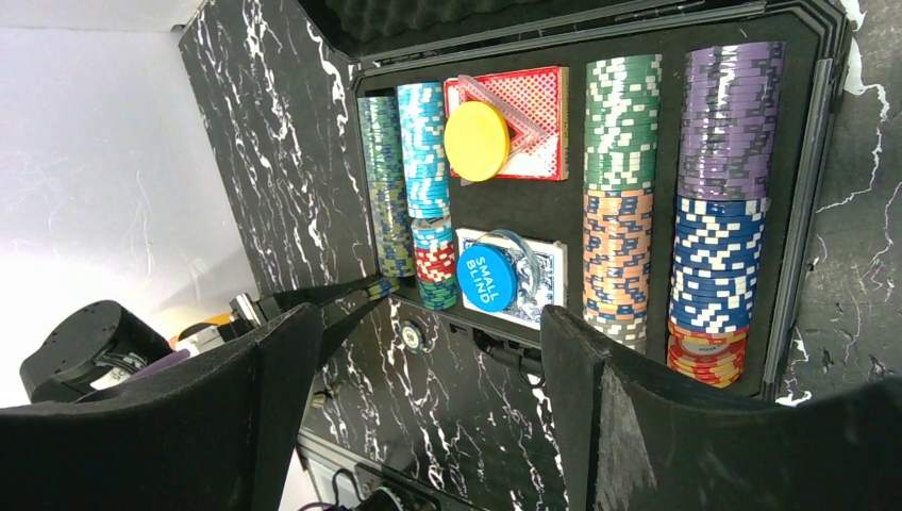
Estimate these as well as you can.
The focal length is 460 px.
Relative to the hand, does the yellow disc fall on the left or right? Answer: right
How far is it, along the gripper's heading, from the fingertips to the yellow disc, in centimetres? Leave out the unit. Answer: 16.2
